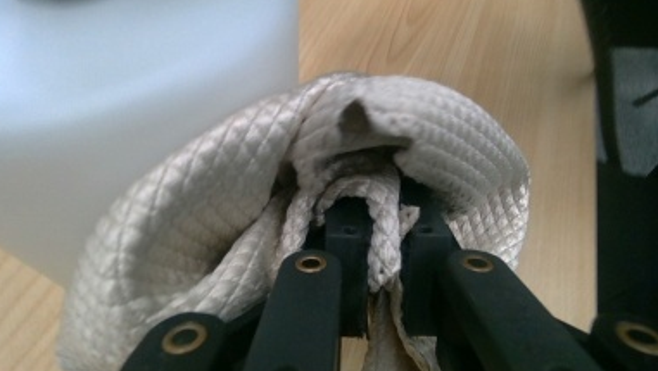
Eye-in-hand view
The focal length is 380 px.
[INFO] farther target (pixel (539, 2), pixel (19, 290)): Pixel (539, 2).
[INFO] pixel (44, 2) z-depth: 6 cm.
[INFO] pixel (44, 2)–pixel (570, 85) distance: 29 cm.
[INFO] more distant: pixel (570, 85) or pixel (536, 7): Pixel (536, 7).
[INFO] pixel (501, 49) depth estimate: 27 cm.
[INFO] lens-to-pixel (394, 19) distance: 27 cm.
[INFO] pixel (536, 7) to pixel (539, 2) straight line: 1 cm.
